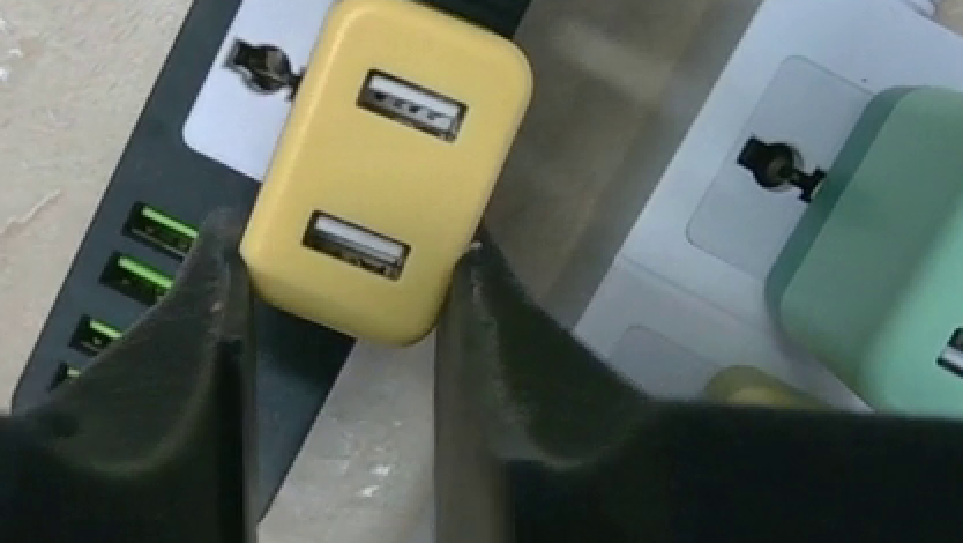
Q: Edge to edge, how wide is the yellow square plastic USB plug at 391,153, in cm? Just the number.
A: 2.5
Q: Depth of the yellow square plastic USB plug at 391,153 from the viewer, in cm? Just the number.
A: 11.8
